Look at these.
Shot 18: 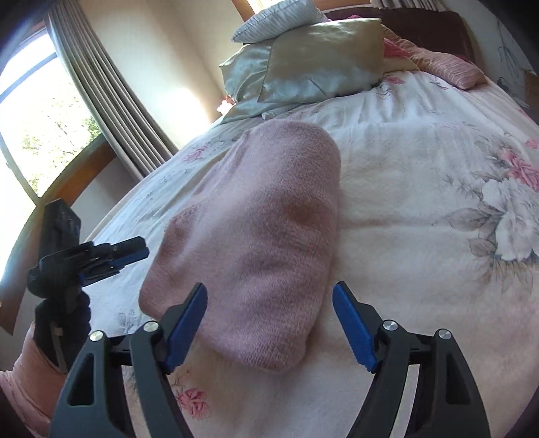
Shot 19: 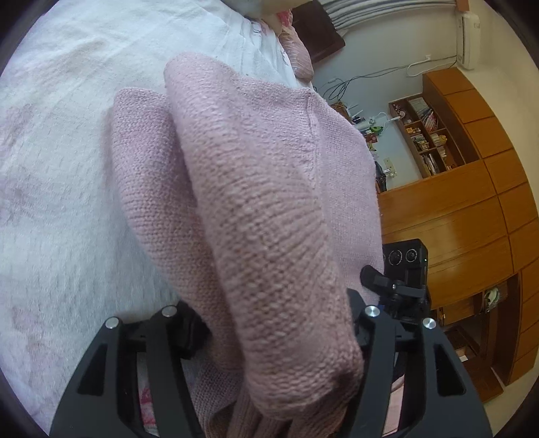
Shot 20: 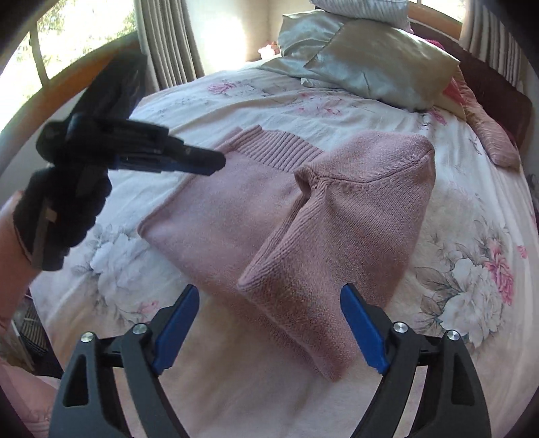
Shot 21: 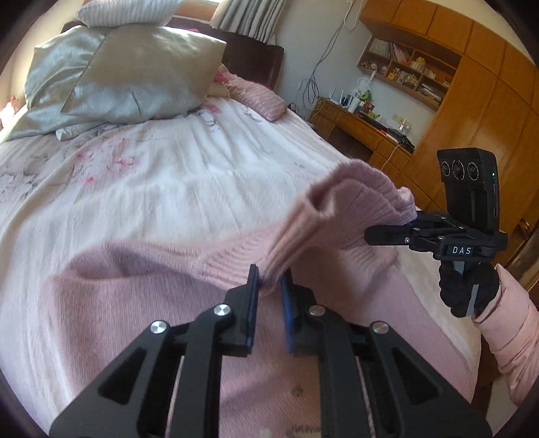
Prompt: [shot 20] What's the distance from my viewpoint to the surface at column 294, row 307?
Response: It's 12.8 cm away.

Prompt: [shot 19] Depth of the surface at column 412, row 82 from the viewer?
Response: 160.4 cm, roughly.

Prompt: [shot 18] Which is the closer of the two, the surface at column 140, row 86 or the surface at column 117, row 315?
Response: The surface at column 117, row 315 is nearer the lens.

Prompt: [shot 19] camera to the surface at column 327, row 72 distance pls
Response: I'd estimate 162.1 cm.

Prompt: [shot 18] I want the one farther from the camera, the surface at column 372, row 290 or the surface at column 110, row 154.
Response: I'd go with the surface at column 110, row 154.

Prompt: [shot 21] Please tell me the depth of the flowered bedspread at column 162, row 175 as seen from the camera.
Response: It's 29.2 cm away.

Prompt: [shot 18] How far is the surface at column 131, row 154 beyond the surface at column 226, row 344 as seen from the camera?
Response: The surface at column 131, row 154 sits 86.1 cm further back.

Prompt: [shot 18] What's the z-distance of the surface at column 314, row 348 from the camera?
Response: 14.0 cm from the camera.

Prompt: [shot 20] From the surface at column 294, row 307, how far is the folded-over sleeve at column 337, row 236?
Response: ~6.7 cm

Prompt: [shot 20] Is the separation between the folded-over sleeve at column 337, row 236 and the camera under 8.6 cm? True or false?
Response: False.

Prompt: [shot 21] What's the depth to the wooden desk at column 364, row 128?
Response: About 169.2 cm from the camera.

